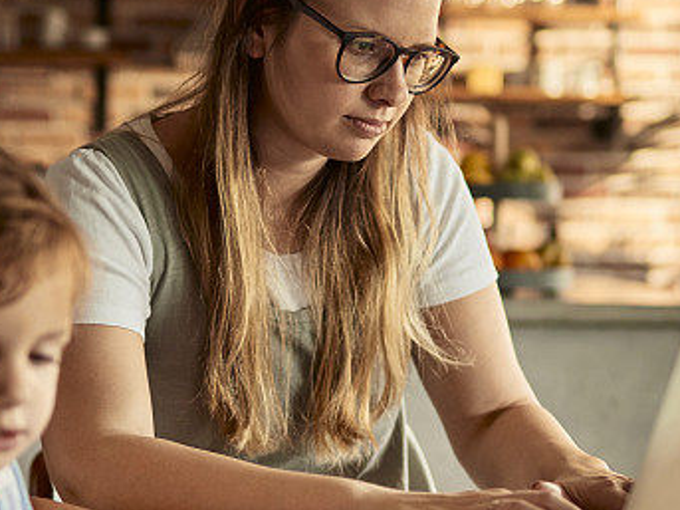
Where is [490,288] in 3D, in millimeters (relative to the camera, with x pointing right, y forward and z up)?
(189, 1800, -42)

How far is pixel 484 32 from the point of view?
580 cm

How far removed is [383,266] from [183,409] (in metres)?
0.28

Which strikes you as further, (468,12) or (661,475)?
(468,12)

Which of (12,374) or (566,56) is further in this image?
(566,56)

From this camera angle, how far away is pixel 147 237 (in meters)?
1.52

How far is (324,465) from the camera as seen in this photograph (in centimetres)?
161

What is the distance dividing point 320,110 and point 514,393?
0.43 metres

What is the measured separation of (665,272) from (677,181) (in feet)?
1.24

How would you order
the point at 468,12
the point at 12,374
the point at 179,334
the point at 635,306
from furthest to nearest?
the point at 468,12 → the point at 635,306 → the point at 179,334 → the point at 12,374

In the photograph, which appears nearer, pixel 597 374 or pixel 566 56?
pixel 597 374

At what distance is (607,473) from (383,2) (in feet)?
1.79

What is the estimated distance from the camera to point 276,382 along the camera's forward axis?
1.60 metres

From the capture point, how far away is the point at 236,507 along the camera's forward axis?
1.24 meters

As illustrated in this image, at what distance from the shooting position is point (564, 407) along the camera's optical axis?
346cm

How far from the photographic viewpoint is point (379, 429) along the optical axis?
1686 mm

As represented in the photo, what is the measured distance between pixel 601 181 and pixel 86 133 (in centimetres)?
208

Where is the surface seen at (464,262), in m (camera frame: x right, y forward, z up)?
(0.15, 1.77, -0.01)

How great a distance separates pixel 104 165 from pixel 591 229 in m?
4.54

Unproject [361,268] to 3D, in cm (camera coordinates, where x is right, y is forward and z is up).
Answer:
(3, 164, -2)

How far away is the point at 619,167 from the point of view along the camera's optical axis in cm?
587

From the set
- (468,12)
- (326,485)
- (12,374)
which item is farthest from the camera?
(468,12)

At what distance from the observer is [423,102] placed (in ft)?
5.63
